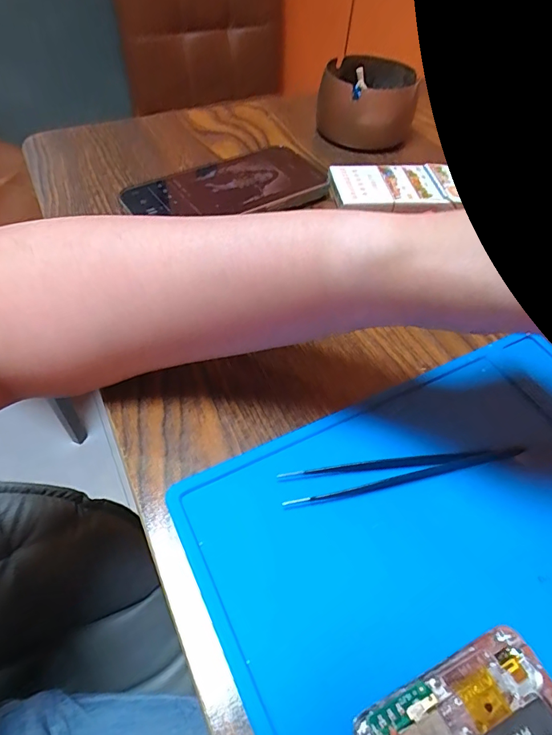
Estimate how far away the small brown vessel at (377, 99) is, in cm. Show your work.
Edge pixels: (316, 104), (416, 104)
Actual span across the line of sight ≈ 9.3 cm
Apparent span = 416 − 316 = 100 px
Focal length ≈ 440 px
Distance = focal length × actual span ÷ apparent span = 440 × 9.3 ÷ 100 = 40.9 cm
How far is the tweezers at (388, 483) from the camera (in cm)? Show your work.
Edge pixels: (281, 504), (524, 449)
Actual span across the line of sight ≈ 11.1 cm
Apparent span = √((524 − 281)² + (504 − 449)²) = 249 px
Distance = focal length × actual span ÷ apparent span = 440 × 11.1 ÷ 249 = 19.6 cm
